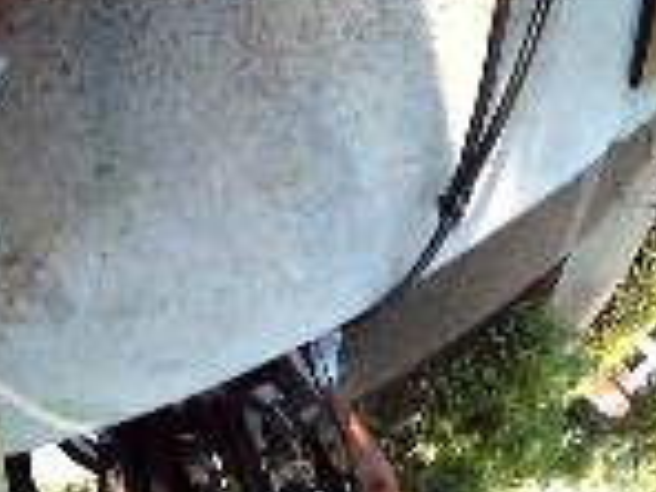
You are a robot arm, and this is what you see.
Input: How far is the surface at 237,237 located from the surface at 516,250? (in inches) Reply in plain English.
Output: Taking depth into account, the surface at 237,237 and the surface at 516,250 are 61.4 inches apart.
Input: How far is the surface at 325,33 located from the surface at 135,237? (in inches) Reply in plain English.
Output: Taking depth into account, the surface at 325,33 and the surface at 135,237 are 3.6 inches apart.
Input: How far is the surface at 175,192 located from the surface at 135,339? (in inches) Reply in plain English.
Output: Taking depth into account, the surface at 175,192 and the surface at 135,339 are 3.1 inches apart.
